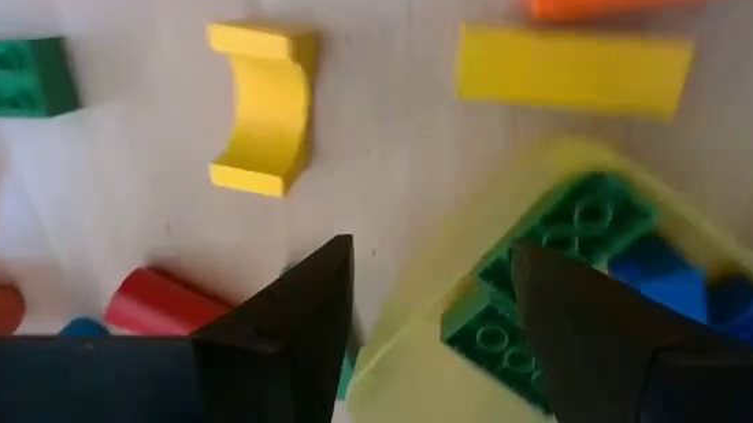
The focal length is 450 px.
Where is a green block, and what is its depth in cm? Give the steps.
Position in the image: (4, 75)
Opposite edges: (8, 40), (10, 115)
Size in the image = sqrt((10 - 8)^2 + (115 - 40)^2) = 75 px
True size: about 3.0 cm
Depth = focal length * true size / size in the image = 450 * 3.0 / 75 = 18.0 cm
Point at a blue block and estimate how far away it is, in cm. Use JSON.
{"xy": [649, 267], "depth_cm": 16.0}
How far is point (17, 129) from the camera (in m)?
0.20
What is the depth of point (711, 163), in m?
0.17
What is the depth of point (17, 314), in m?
0.25
